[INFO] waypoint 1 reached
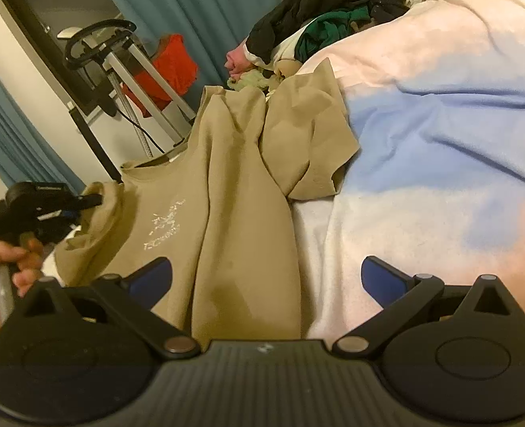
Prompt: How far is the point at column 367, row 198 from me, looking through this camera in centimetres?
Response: 18.2

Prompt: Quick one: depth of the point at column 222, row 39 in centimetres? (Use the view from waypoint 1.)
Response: 117.9

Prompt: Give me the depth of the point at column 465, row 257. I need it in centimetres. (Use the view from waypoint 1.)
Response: 11.8

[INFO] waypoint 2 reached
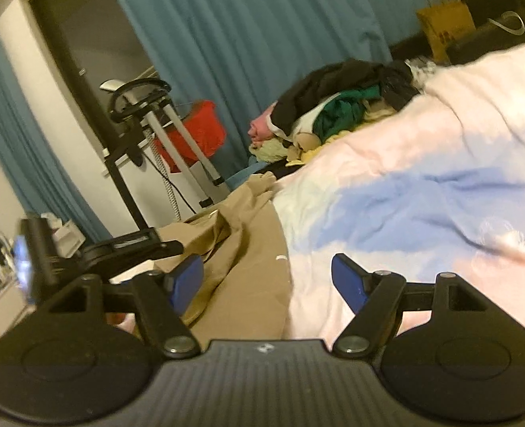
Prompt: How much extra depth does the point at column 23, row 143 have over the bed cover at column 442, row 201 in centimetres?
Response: 113.8

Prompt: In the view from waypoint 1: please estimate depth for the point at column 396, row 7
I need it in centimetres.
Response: 71.6

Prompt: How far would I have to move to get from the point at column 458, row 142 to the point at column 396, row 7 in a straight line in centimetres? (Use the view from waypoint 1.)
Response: 88.8

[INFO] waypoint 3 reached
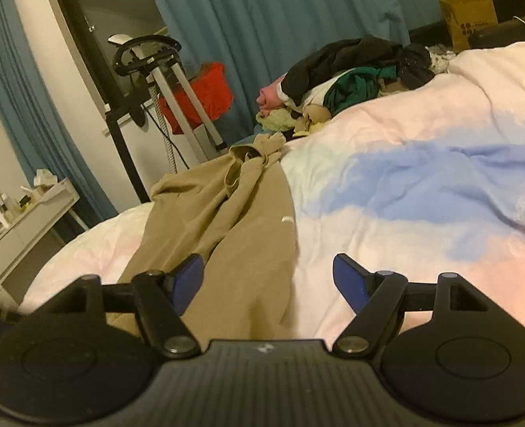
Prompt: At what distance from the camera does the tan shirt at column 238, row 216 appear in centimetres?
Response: 36.1

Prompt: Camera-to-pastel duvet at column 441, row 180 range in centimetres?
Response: 25.5

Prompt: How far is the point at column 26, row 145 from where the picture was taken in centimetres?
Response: 145.5

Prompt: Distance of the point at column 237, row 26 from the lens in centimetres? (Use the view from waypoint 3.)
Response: 121.9

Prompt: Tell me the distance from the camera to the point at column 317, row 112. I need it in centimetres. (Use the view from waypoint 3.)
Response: 101.8

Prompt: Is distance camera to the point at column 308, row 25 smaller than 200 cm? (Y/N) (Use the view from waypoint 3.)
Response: Y

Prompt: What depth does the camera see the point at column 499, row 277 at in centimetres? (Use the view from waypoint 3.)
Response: 14.9

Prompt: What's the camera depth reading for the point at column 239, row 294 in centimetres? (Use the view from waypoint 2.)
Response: 32.8

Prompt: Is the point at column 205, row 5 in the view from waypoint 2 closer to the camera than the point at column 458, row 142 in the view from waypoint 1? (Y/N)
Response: N

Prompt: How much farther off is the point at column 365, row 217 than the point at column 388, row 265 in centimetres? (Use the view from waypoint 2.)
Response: 7.8

